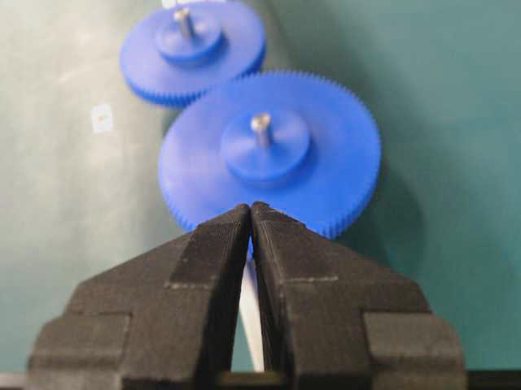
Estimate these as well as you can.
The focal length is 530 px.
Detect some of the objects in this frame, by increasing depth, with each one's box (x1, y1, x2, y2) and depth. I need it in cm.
1. metal screw: [251, 113, 273, 148], 33.1 cm
2. blue plastic gear: [158, 72, 381, 238], 34.2 cm
3. metal screw: [173, 7, 195, 39], 40.3 cm
4. blue plastic gear: [120, 2, 265, 107], 41.6 cm

